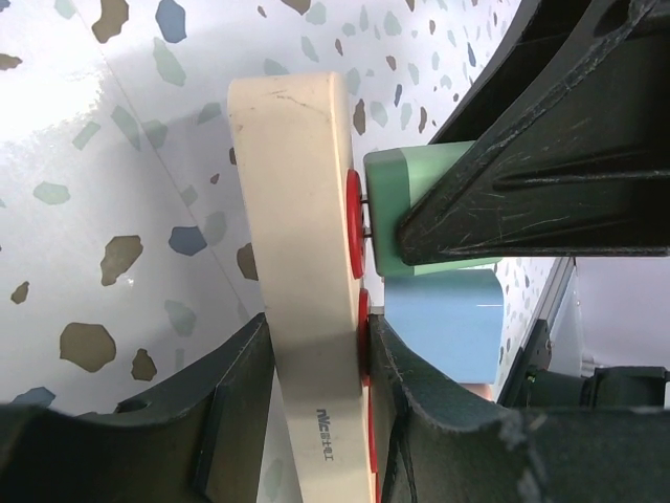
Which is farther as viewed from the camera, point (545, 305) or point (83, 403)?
point (545, 305)

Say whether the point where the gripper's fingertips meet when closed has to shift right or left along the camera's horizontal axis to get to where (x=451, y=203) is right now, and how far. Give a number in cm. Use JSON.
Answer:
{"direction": "right", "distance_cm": 4.1}

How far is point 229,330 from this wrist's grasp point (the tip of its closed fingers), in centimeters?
4.9

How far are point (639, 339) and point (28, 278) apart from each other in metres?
0.836

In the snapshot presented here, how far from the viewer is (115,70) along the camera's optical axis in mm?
136

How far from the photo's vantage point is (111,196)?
0.448 ft

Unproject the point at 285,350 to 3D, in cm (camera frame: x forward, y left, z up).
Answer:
(13.1, 1.8, -3.1)

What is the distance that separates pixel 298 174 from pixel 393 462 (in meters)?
0.073

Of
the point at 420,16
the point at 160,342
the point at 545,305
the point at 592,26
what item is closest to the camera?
the point at 592,26

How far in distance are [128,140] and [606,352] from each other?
33.22 inches

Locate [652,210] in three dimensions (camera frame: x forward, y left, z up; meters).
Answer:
(0.117, -0.090, 0.013)

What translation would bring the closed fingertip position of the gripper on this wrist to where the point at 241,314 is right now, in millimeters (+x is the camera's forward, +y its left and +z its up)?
(31, 36, -2)

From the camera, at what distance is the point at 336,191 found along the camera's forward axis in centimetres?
11.2

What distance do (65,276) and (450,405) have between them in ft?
0.399

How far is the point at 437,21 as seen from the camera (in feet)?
0.983

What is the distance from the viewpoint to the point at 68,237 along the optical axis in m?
0.128

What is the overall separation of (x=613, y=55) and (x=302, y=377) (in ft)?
0.415

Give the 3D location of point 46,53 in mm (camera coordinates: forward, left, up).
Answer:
(121, 89, 60)

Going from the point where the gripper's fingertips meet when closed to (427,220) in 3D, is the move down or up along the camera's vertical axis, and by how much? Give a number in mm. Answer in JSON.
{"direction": "up", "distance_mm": 35}

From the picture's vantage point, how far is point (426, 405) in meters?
0.072

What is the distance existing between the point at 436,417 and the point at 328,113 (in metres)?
0.077

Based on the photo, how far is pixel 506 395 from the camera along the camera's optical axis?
1.463 ft

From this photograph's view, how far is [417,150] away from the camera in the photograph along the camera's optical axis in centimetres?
13.1

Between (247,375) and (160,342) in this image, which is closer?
(247,375)

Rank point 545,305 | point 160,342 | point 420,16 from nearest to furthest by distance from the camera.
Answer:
1. point 160,342
2. point 420,16
3. point 545,305

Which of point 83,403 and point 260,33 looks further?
point 260,33

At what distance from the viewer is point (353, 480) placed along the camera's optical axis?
15.4 cm
